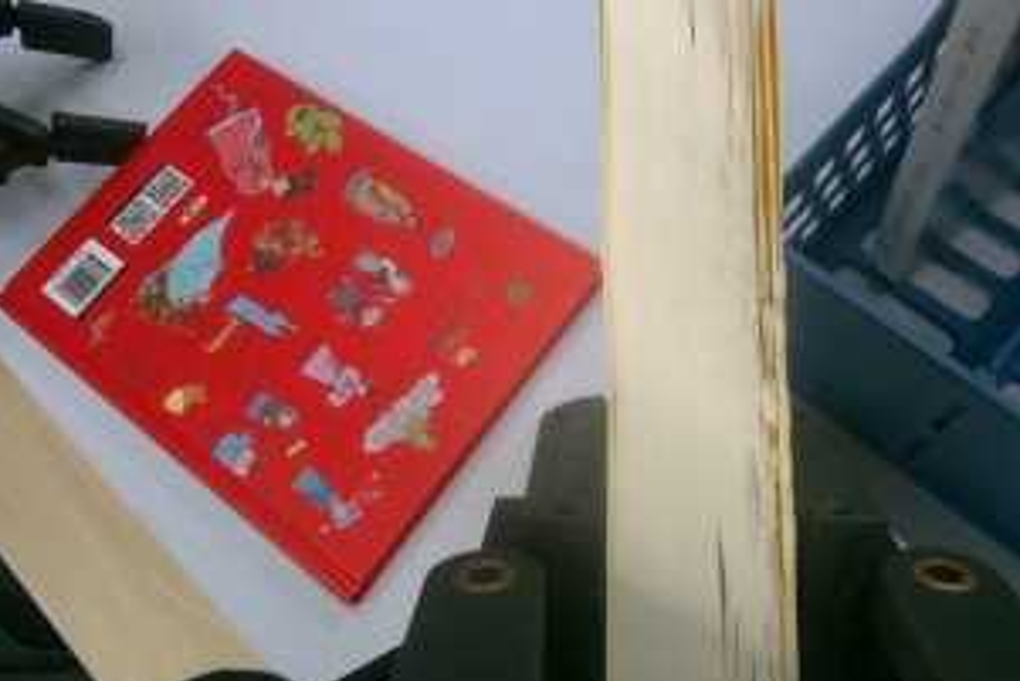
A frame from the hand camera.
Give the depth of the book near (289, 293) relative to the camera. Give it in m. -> approximately 0.335 meters
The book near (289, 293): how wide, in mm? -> approximately 173 millimeters
